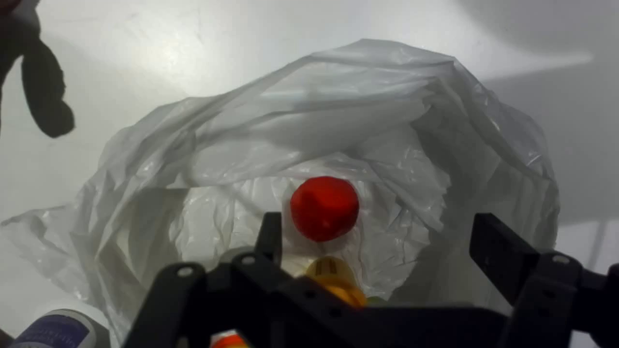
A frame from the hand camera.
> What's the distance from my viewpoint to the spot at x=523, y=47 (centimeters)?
24.7 cm.
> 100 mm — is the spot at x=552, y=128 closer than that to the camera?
No.
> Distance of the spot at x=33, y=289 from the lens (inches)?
10.1 in.
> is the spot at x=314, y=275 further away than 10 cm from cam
Yes.
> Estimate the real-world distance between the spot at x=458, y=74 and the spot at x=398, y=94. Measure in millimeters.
32 mm.
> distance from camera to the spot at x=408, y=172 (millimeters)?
245 mm.
